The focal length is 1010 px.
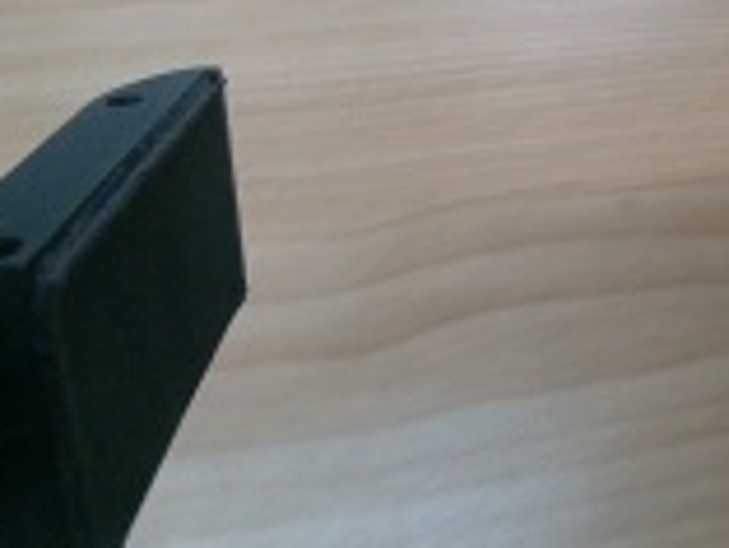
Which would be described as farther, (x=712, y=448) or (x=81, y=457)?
(x=712, y=448)

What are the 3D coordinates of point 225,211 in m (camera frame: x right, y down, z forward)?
(-0.014, -0.007, 0.111)

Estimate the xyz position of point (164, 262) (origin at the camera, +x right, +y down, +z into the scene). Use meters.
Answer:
(-0.017, -0.001, 0.096)

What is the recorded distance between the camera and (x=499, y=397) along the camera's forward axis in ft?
0.63

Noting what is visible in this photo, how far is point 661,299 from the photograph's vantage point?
0.20m

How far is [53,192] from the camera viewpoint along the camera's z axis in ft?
0.28

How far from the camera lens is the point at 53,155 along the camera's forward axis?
0.306 ft

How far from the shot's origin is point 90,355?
0.08 metres

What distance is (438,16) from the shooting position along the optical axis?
250 millimetres

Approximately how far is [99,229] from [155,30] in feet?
0.59

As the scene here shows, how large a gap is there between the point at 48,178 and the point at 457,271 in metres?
0.13

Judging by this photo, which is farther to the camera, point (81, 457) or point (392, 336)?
point (392, 336)

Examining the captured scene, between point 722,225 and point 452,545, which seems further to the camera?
point 722,225

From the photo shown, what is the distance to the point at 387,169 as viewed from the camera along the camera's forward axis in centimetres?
22.4

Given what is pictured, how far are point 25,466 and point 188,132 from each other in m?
0.03

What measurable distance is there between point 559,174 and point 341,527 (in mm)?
88

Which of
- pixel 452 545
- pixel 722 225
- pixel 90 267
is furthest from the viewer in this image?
pixel 722 225

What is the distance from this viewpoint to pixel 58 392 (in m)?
0.08

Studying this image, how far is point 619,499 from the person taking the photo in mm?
178

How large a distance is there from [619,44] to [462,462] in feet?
0.38

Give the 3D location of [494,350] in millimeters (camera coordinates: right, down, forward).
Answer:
(26, 15, 197)

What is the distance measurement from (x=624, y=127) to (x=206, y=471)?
11.6cm

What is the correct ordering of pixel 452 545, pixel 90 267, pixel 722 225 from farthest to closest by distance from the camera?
pixel 722 225 → pixel 452 545 → pixel 90 267
